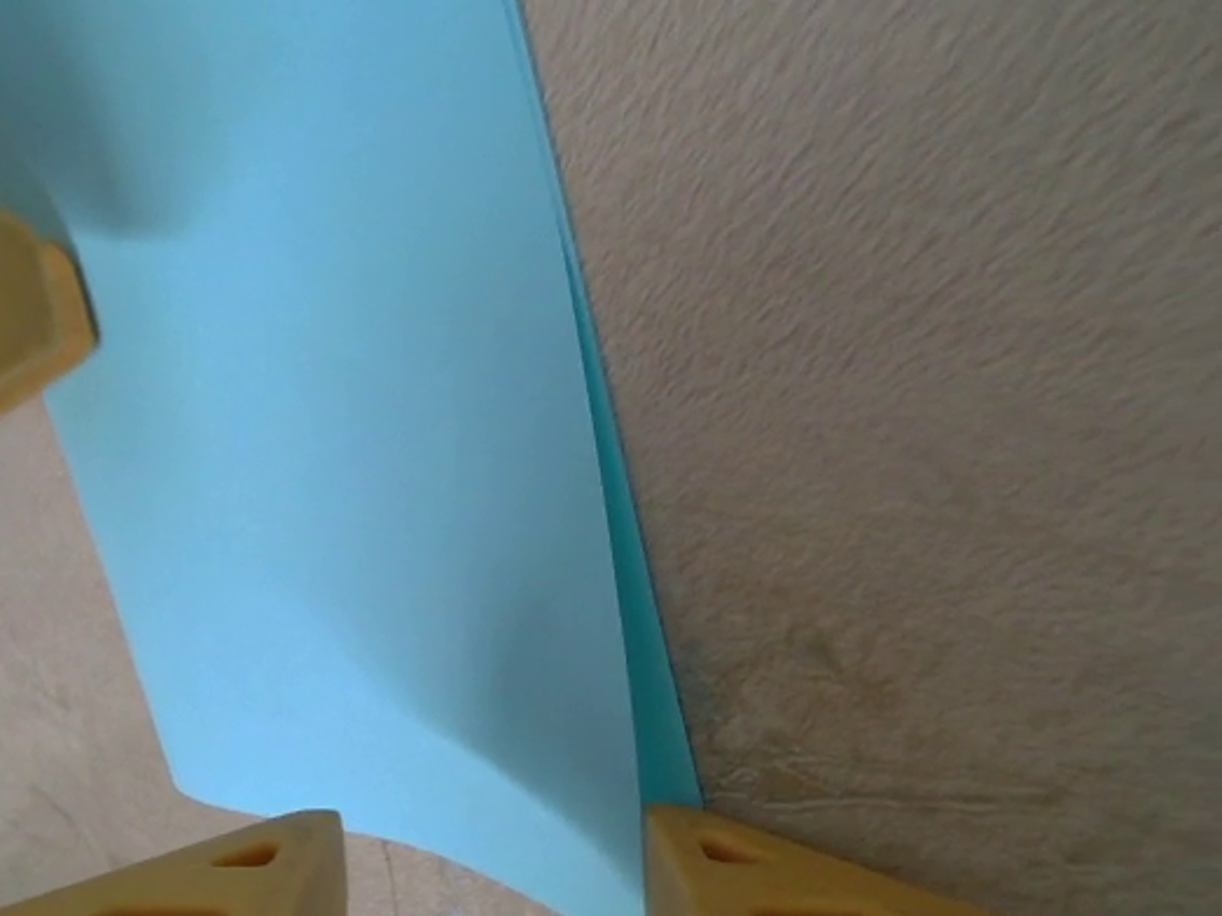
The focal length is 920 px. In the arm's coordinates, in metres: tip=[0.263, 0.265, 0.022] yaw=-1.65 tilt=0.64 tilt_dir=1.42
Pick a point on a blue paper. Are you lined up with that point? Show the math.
Blue paper: at (342, 470)
Going straight down, the gripper lands at: (556, 786)
Error right in the picture ≈ -0.030 m
Error up in the picture ≈ 0.031 m
Picture right, in the arm's axes = (cos(yaw), sin(yaw)) = (cos(-1.65), sin(-1.65)) = (-0.079, -0.997)
Picture up, in the arm's axes = (-sin(yaw), cos(yaw)) = (0.997, -0.079)
Move = error right · picture right + error up · picture up = -0.030 · (-0.079, -0.997) + 0.031 · (0.997, -0.079) = (0.033, 0.027) m
Target = tip + move = (0.263, 0.265) + (0.033, 0.027) = (0.296, 0.292) m
Distance to move = √(0.033² + 0.027²) = 0.043 m
Lined up (within 0.02 m)? 0.043 ≥ 0.02, so no
